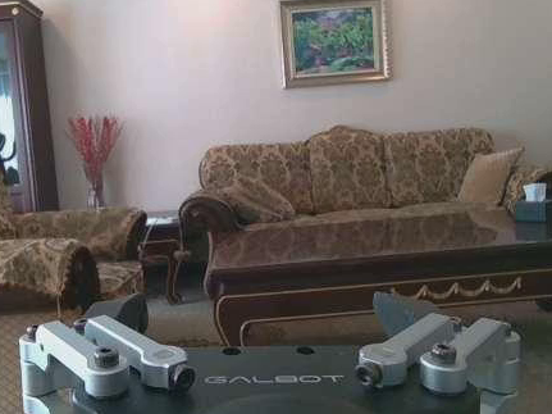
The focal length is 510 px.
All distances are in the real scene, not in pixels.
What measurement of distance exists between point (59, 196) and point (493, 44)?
350.6 cm

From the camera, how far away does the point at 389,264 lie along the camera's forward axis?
176.8 cm

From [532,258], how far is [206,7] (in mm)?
2885

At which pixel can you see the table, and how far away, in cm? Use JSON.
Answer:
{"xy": [422, 259], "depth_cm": 177.3}

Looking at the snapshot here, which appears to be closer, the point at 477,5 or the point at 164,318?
the point at 164,318

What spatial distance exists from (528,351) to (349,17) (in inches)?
103.66

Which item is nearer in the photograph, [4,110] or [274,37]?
[4,110]

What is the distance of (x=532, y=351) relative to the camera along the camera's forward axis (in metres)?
2.151

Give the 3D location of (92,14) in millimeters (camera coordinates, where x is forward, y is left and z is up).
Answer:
(3642, 1381, 1451)

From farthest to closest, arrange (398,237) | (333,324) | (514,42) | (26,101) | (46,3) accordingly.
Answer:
1. (514,42)
2. (46,3)
3. (26,101)
4. (333,324)
5. (398,237)

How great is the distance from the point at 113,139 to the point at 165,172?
46.7 centimetres

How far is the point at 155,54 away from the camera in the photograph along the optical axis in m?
3.713

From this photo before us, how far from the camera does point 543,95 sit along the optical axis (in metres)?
3.968

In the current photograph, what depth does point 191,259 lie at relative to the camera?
356.5 centimetres

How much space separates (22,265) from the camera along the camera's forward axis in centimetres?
139.1

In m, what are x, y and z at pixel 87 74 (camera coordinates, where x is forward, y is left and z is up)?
(3.689, 1.432, 1.003)

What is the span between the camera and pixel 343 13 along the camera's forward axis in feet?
12.401

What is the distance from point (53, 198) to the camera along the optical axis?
3634 millimetres
